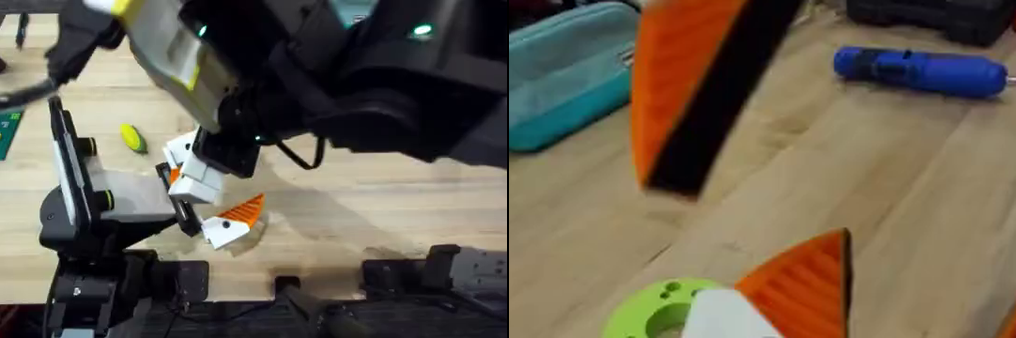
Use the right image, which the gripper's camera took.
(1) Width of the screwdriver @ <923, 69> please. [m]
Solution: Just about 0.045 m.
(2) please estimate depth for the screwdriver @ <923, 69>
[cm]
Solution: Roughly 65.7 cm.
